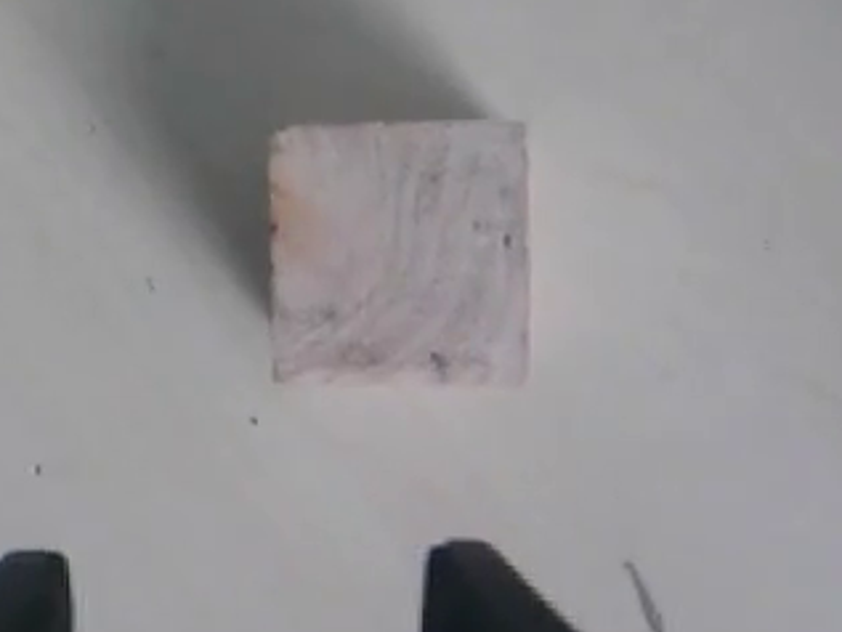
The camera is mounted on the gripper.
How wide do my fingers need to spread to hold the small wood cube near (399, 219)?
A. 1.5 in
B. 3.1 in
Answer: A
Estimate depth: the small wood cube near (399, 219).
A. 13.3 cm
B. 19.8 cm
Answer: B
